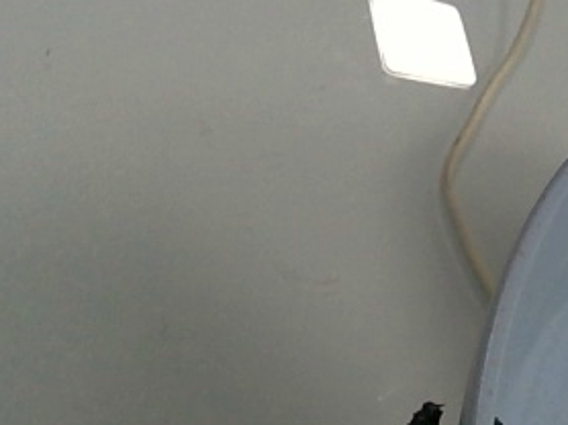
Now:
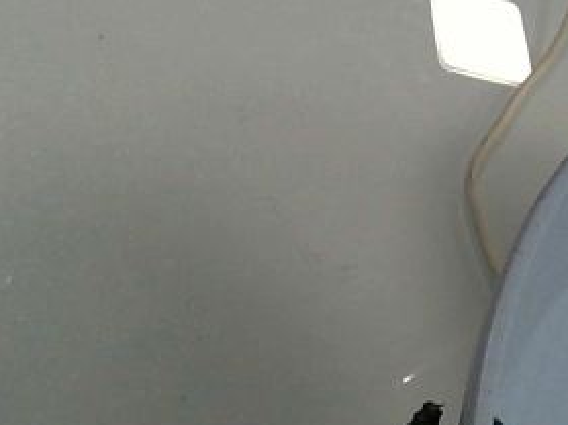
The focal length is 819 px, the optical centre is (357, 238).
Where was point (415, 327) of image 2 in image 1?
[402, 341]
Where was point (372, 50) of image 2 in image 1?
[335, 53]
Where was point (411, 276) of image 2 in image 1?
[394, 287]
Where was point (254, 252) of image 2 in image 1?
[228, 272]
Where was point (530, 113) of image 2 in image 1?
[499, 110]
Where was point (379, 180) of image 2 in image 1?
[352, 189]
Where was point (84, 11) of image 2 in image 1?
[28, 25]
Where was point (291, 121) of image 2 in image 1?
[256, 132]
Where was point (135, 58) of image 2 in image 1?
[87, 73]
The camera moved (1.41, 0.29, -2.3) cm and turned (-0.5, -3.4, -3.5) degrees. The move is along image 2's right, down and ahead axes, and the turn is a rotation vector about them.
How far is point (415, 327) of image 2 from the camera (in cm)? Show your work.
Same point in image 1: (402, 341)
Lens distortion: small
Without the rotation = (402, 341) rotated by (0.5, 3.4, 3.5) degrees = (445, 338)
Shift in x = 445 - 415 = 30 px
Pixels from centre = 445 - 357 = 88 px
Depth = (focal length × move right - pixels from centre × move ahead) / shift = (819 × 1.41 - 88 × (-2.3)) / 30 = (1154.79 - (-202.4)) / 30 = 1357.19 / 30 = 45.2 cm
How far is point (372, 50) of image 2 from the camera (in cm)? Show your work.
Same point in image 1: (335, 53)
Lens distortion: small
Without the rotation = (335, 53) rotated by (0.5, 3.4, 3.5) degrees = (395, 46)
Shift in x = 395 - 372 = 23 px
Pixels from centre = 395 - 357 = 38 px
Depth = (focal length × move right - pixels from centre × move ahead) / shift = (819 × 1.41 - 38 × (-2.3)) / 23 = (1154.79 - (-87.4)) / 23 = 1242.19 / 23 = 54.0 cm
